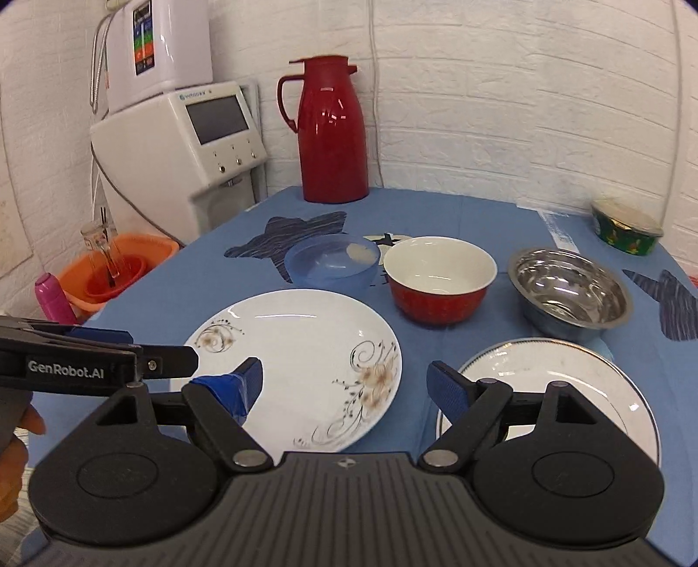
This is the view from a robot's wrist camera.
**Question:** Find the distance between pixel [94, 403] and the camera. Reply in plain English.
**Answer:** 0.225 metres.

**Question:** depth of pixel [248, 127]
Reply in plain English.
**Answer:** Close to 0.680 metres.

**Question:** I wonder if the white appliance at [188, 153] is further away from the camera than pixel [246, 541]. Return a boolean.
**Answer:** true

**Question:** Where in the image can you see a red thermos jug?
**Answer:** [330, 131]

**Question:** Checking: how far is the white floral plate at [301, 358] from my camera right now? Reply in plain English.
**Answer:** 0.275 metres from the camera.

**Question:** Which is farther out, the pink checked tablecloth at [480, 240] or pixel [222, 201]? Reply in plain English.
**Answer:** This photo doesn't show any pink checked tablecloth.

